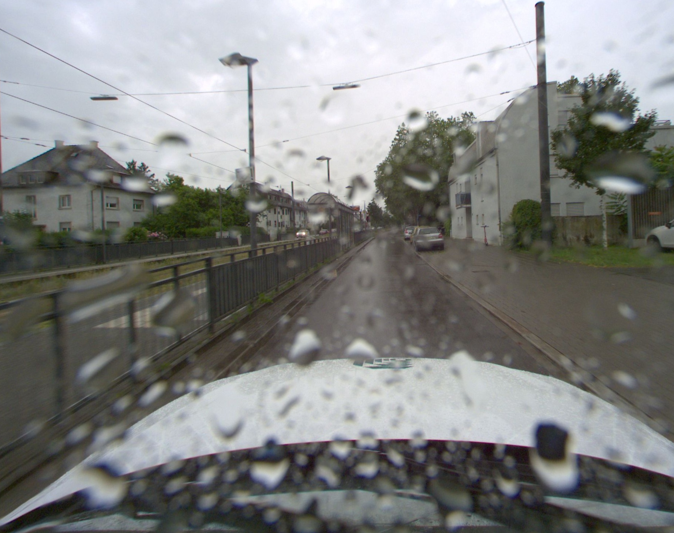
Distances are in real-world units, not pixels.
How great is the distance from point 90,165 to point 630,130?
4980 centimetres

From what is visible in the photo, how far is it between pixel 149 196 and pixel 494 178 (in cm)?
4536

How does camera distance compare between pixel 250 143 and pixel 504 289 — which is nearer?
pixel 250 143

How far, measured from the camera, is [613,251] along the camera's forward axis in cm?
1183

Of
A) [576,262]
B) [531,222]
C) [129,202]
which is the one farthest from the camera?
[129,202]

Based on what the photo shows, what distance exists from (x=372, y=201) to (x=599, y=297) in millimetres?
67270

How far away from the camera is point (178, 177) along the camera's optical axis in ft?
161

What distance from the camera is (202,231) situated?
39.8 metres

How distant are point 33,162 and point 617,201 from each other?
186 feet

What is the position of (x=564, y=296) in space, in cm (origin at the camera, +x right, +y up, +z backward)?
(452, -60, -667)

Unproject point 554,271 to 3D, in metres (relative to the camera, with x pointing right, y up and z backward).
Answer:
(6.45, -0.15, -9.91)

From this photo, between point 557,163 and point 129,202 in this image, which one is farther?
point 129,202

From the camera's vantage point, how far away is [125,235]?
93.9ft

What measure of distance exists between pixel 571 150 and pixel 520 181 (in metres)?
7.79

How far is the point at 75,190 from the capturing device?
1584 inches

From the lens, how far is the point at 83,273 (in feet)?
45.9

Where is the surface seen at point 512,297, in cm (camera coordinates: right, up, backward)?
(355, -62, -690)

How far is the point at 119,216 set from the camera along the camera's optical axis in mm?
44691

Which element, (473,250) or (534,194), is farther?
(534,194)

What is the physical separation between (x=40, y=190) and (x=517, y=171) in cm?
4689

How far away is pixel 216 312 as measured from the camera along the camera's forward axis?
197 inches

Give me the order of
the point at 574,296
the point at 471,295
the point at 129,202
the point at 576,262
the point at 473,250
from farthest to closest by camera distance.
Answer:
the point at 129,202 → the point at 473,250 → the point at 576,262 → the point at 471,295 → the point at 574,296

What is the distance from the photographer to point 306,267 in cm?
1035
